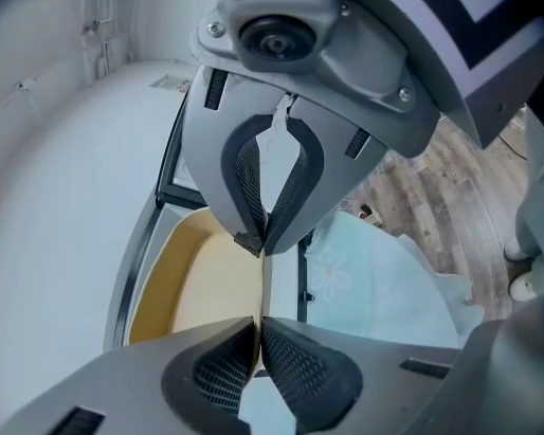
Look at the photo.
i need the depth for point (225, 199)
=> The camera is 0.103 metres from point (225, 199).
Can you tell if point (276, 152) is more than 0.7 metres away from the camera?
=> no
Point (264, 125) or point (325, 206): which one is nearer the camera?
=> Point (264, 125) is in front.
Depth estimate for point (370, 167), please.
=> About 0.084 metres.
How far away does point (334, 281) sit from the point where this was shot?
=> Approximately 0.391 metres.
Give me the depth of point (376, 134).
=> Looks like 0.070 metres.
